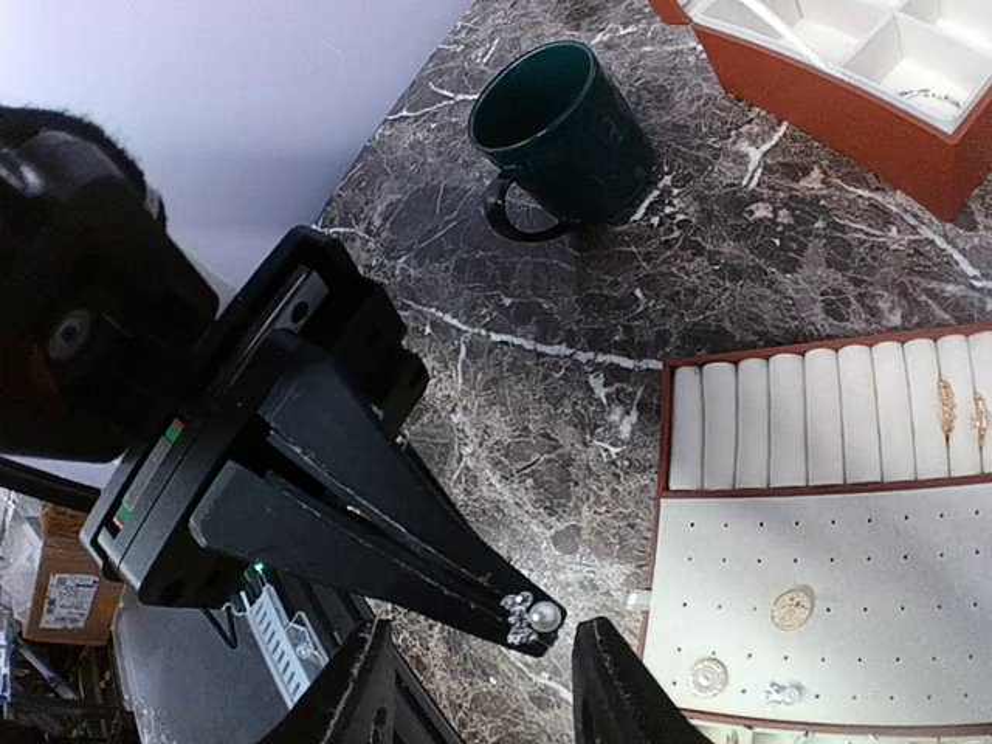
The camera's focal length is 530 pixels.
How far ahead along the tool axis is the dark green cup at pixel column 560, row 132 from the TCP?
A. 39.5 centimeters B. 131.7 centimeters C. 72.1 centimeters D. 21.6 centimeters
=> D. 21.6 centimeters
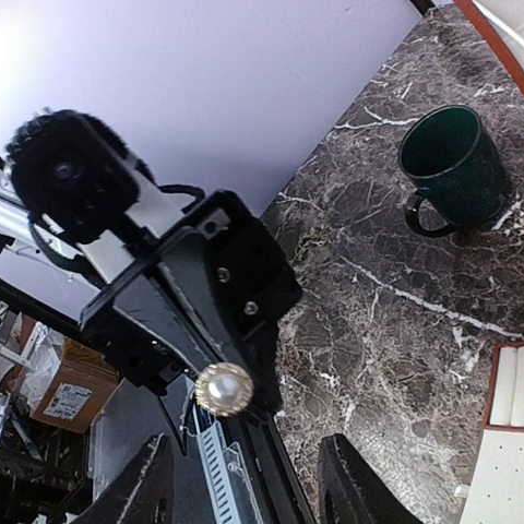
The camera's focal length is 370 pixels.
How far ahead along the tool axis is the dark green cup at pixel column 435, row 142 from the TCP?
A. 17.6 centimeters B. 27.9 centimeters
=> B. 27.9 centimeters
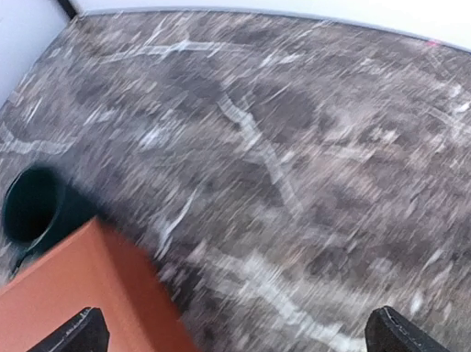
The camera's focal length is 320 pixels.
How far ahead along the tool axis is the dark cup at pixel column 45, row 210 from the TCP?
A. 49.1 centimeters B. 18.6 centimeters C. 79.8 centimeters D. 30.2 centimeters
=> B. 18.6 centimeters
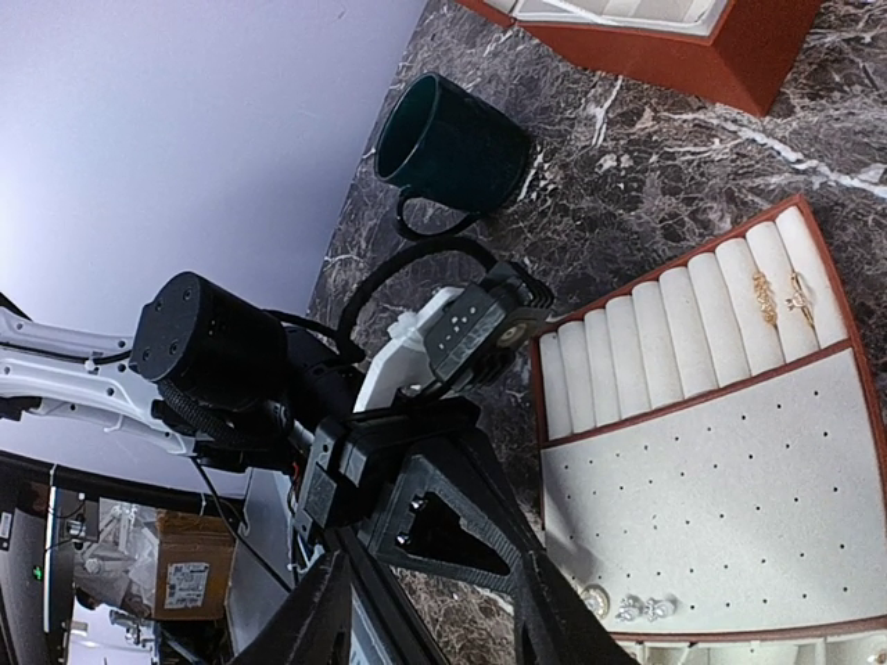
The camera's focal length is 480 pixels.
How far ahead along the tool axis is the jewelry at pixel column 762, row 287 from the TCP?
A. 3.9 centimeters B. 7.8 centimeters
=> B. 7.8 centimeters
